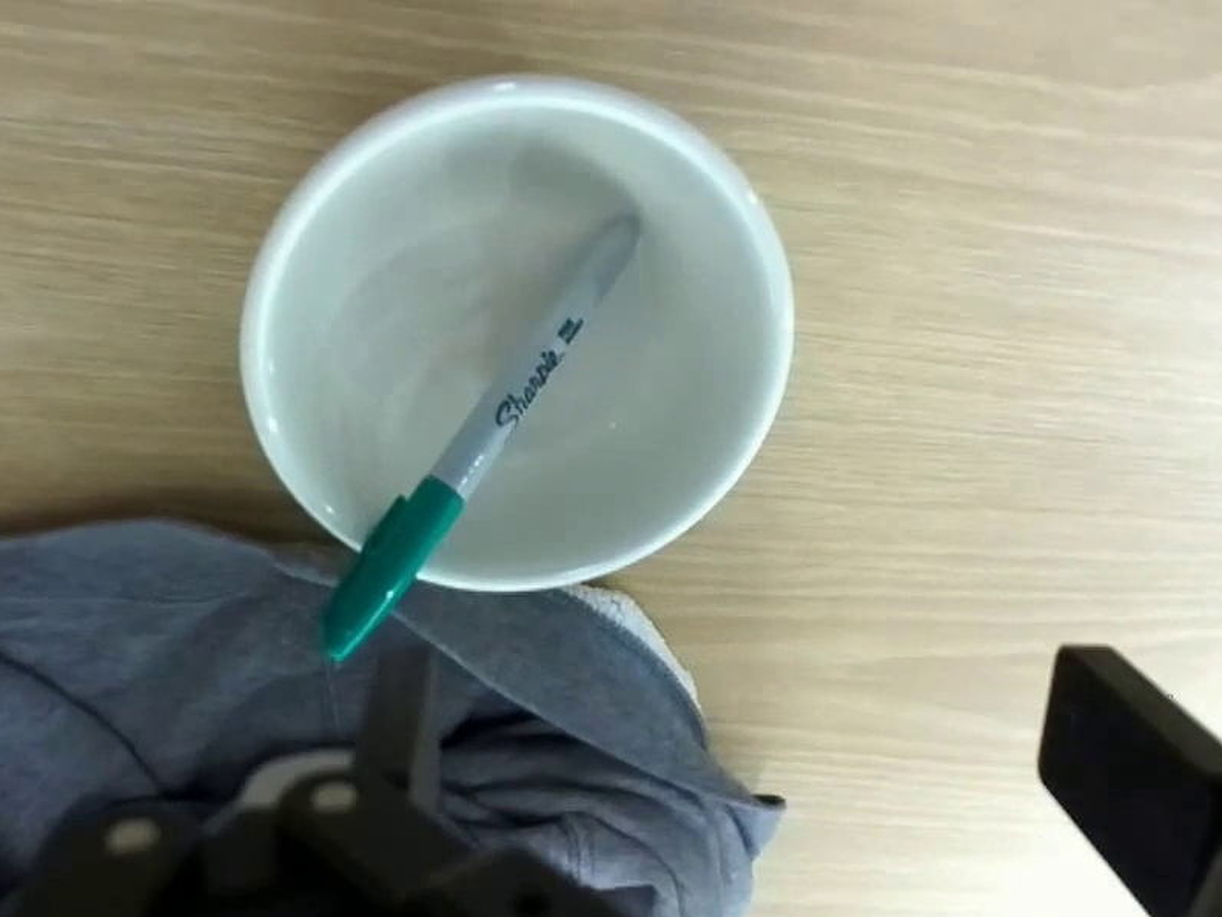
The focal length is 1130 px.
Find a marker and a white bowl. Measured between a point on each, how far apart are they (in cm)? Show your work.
Marker: pixel (530, 378), depth ≈ 28.7 cm
White bowl: pixel (703, 386), depth ≈ 29.7 cm
Gap across the image ≈ 4.5 cm
Depth gap = 29.7 − 28.7 = 1.0 cm
Total distance = √(gap across the image² + depth gap²) = √(4.5² + 1.0²) = 4.6 cm
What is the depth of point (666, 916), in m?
0.37
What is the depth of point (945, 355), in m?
0.35
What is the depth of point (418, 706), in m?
0.14
